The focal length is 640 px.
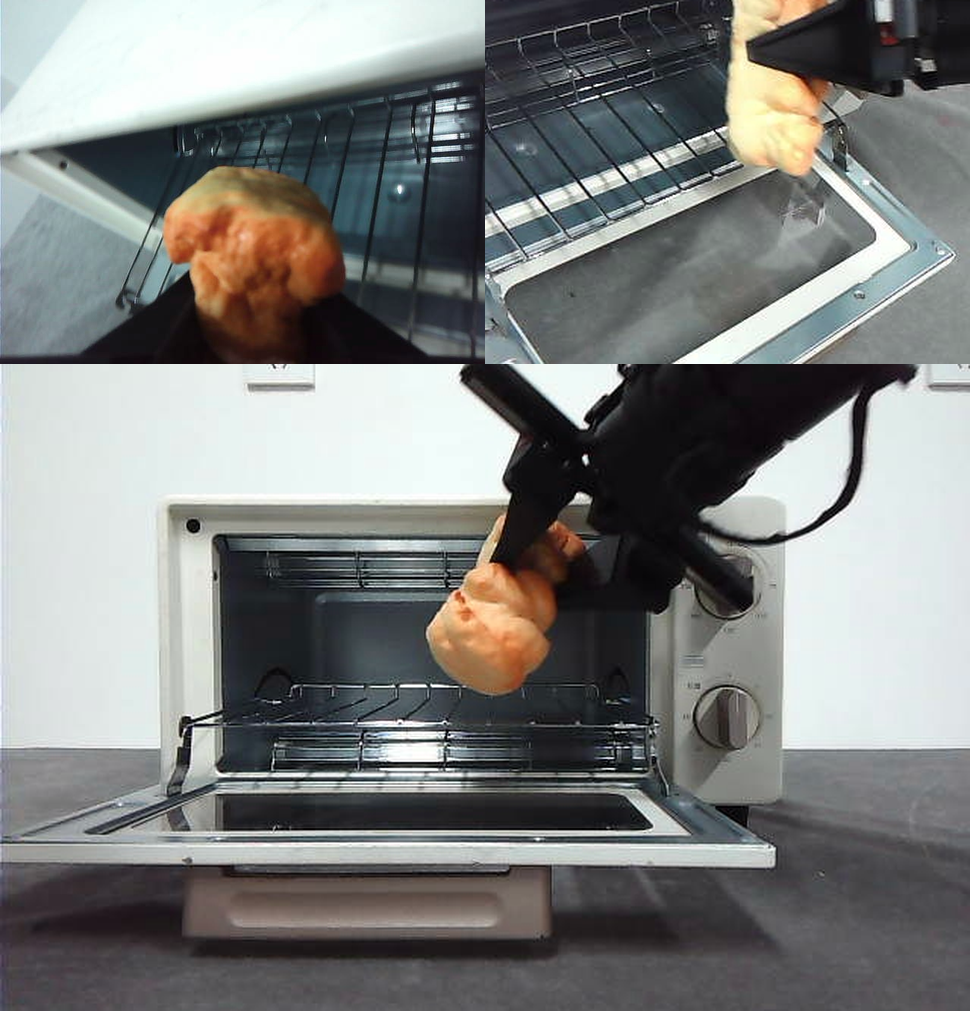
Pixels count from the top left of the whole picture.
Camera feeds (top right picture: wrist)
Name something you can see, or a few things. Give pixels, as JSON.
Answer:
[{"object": "open door", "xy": [713, 326]}]

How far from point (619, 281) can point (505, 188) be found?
0.286 ft

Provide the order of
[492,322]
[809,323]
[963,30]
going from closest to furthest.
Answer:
[963,30] < [492,322] < [809,323]

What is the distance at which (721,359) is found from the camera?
350 millimetres

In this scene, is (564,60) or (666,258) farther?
(564,60)

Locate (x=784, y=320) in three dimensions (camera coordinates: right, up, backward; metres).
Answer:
(0.033, -0.081, -0.373)

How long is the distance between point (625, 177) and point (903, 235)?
191 millimetres

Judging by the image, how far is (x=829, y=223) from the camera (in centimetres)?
48.9

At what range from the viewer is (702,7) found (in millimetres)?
540

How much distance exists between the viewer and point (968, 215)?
51.8cm

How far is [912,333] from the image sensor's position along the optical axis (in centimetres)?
42.8

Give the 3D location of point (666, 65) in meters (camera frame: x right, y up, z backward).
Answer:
(-0.043, 0.085, -0.492)

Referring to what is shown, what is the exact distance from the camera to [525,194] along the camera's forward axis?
40.4cm

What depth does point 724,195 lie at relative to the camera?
1.619 feet

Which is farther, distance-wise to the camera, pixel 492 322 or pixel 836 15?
pixel 492 322

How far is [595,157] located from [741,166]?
103 millimetres

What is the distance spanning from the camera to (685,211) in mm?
477

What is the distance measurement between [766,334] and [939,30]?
0.19m
